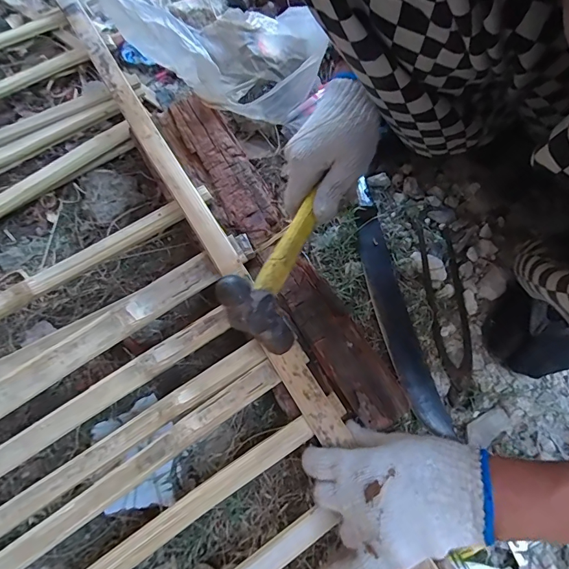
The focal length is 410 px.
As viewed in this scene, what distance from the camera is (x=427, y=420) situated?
0.45m

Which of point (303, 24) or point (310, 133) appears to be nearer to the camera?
point (310, 133)

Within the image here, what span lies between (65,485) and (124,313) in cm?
16.4

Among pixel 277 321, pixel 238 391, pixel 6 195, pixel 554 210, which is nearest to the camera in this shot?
pixel 277 321

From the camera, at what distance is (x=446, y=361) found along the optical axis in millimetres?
462

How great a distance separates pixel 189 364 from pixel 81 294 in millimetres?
165

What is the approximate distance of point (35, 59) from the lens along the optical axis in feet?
2.10

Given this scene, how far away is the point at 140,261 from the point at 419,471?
40.0cm

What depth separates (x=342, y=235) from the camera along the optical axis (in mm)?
514

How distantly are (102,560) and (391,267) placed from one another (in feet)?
1.32

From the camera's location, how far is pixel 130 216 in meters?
0.55

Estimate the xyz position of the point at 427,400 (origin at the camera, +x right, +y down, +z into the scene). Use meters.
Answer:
(0.159, 0.126, 0.448)

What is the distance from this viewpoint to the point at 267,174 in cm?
55.9

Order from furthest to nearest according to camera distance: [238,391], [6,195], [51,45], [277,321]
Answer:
[51,45] > [6,195] > [238,391] > [277,321]

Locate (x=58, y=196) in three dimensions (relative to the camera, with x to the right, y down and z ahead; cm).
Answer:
(-29.5, -11.8, 56.7)

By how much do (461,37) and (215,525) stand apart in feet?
1.58

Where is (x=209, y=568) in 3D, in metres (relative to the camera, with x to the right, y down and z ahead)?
(-0.070, 0.274, 0.431)

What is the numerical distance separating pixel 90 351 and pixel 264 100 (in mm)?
360

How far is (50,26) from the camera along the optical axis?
1.999ft

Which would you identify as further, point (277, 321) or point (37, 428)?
point (37, 428)

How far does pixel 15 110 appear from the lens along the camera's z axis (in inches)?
24.03

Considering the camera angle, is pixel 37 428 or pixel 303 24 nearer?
pixel 37 428

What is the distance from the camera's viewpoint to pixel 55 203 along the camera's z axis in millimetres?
568
